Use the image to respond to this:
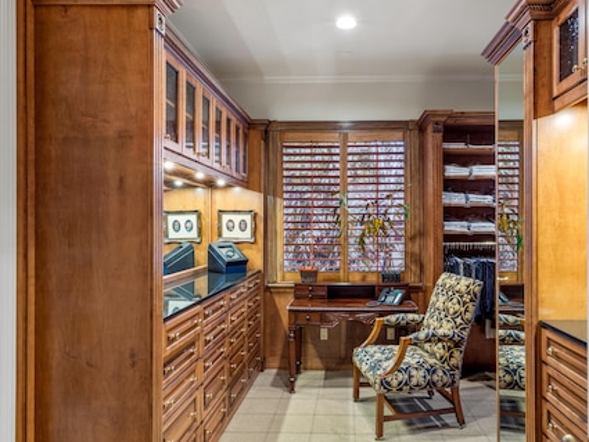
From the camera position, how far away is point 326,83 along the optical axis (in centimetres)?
442

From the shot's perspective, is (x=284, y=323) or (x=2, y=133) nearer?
(x=2, y=133)

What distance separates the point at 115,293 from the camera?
6.52 ft

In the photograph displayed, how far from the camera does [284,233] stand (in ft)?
14.3

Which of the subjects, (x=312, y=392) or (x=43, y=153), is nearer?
(x=43, y=153)

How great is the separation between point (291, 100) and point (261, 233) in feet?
4.40

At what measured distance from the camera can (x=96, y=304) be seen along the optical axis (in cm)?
199

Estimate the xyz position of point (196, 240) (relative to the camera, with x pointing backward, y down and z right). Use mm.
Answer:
(-4046, 172, -838)

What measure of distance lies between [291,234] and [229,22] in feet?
6.19

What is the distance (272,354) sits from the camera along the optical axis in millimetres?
4326

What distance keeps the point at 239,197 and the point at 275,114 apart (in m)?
0.91

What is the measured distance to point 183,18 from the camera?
132 inches

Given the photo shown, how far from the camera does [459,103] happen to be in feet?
14.1

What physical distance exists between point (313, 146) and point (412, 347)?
6.75ft

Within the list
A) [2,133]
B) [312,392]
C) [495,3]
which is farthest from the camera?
[312,392]

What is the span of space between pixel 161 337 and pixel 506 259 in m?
1.73

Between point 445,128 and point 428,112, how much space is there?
0.33 metres

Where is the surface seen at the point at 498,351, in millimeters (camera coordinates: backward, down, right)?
(-2283, 694, 1086)

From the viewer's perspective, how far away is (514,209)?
7.06ft

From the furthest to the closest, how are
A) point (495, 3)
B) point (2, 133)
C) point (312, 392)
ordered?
point (312, 392), point (495, 3), point (2, 133)

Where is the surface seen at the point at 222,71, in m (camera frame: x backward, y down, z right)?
(-4.38, -1.40, -0.66)

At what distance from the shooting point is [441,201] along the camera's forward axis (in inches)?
156

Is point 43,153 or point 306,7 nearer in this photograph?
point 43,153
